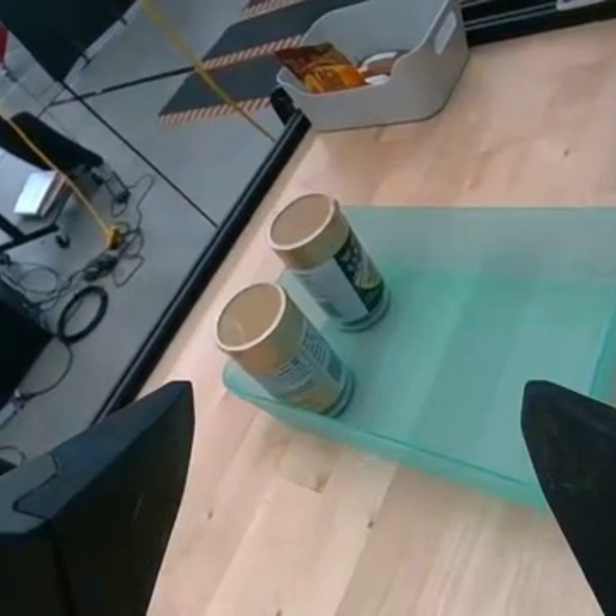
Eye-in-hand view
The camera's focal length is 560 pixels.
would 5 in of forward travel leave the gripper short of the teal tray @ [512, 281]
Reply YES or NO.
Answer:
YES
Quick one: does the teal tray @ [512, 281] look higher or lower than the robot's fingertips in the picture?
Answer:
In the picture, the teal tray @ [512, 281] appears higher than the robot's fingertips.
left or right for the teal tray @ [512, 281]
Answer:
The teal tray @ [512, 281]? right.
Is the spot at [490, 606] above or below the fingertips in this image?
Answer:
In the image, the spot at [490, 606] is below the fingertips.
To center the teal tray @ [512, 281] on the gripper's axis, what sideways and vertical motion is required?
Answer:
Shift 5.9 in right and 2.6 in down.
